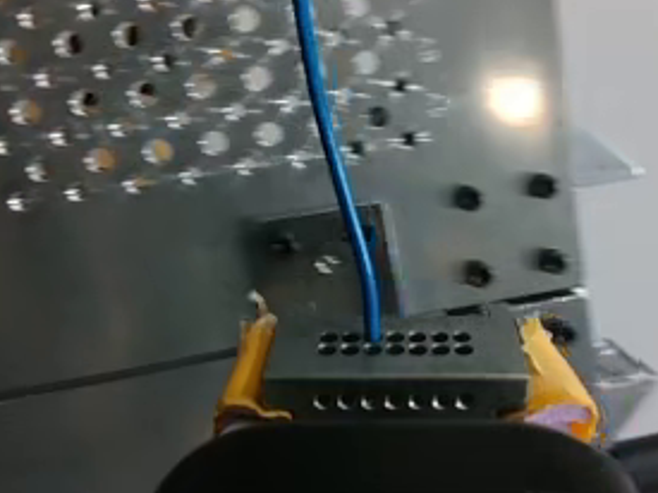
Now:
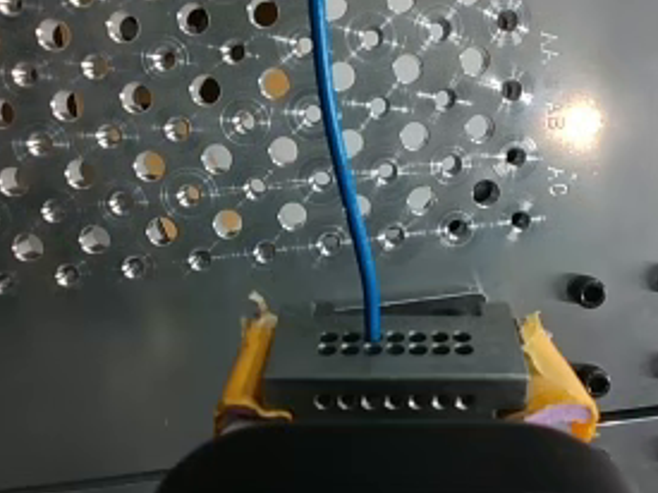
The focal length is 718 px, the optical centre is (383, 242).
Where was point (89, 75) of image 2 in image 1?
[26, 25]
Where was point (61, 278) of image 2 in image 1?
[15, 205]
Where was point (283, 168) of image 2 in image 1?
[202, 101]
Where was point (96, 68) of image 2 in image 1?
[32, 19]
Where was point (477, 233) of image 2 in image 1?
[374, 152]
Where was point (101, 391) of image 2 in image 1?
[56, 302]
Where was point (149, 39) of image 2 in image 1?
out of view
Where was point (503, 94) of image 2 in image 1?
[386, 32]
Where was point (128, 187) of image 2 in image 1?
[68, 122]
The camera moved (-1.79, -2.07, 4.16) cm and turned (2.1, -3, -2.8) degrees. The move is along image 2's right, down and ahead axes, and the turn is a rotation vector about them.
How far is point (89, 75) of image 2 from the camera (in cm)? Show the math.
Same point in image 1: (26, 25)
Lens distortion: small
Corrected for the turn = (26, 25) rotated by (-2.1, 3, 2.8) degrees = (85, 43)
Disparity in y = 43 − 75 = -32 px
Pixels from centre = 43 − 242 = -199 px
Depth = (focal length × move down − pixels from centre × move ahead) ÷ disparity = (718 × (-2.07) − (-199) × 4.16) ÷ (-32) = (-1486.26 − (-827.84)) ÷ (-32) = -658.42 ÷ (-32) = 20.6 cm
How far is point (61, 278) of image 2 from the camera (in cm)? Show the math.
Same point in image 1: (15, 205)
Lens distortion: small
Corrected for the turn = (15, 205) rotated by (-2.1, 3, 2.8) degrees = (63, 215)
Disparity in y = 215 − 278 = -63 px
Pixels from centre = 215 − 242 = -27 px
Depth = (focal length × move down − pixels from centre × move ahead) ÷ disparity = (718 × (-2.07) − (-27) × 4.16) ÷ (-63) = (-1486.26 − (-112.32)) ÷ (-63) = -1373.94 ÷ (-63) = 21.8 cm
